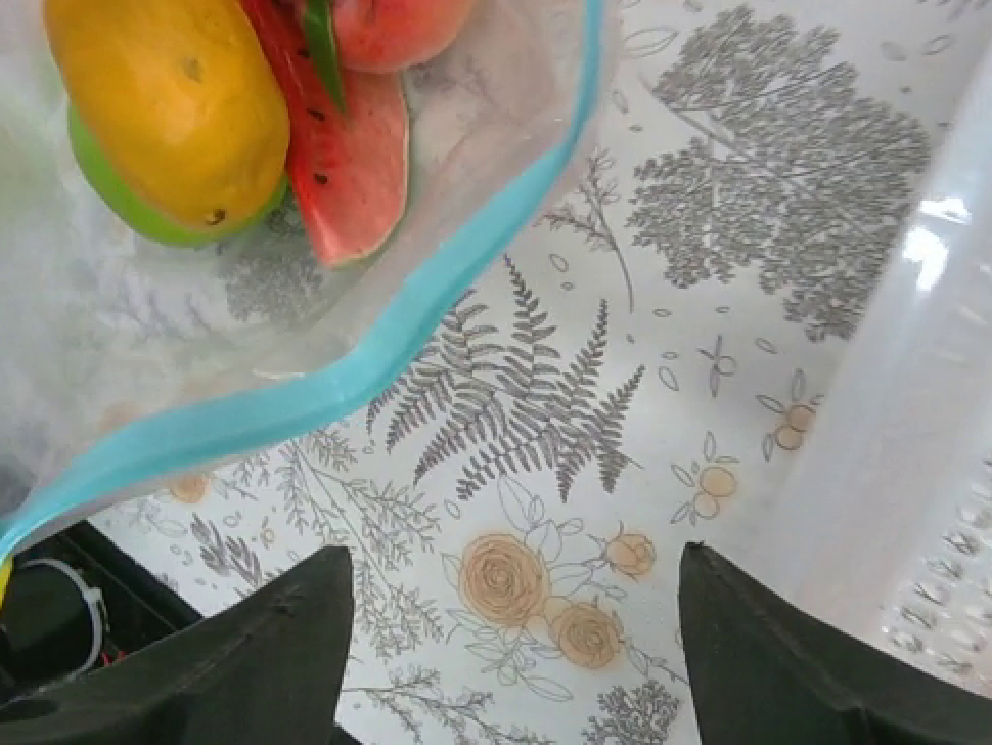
How far past the fingertips, in the pointing direction, is the bag at x=74, y=363?
A. 0.223 metres
B. 0.085 metres
C. 0.138 metres
A.

Quick one: is the watermelon slice leftward of the tool tip?
A. Yes
B. No
A.

How much more forward travel do the fingers need to be level with the smooth yellow mango?
A. 0.074 metres
B. 0.039 metres
C. 0.142 metres
D. 0.020 metres
C.

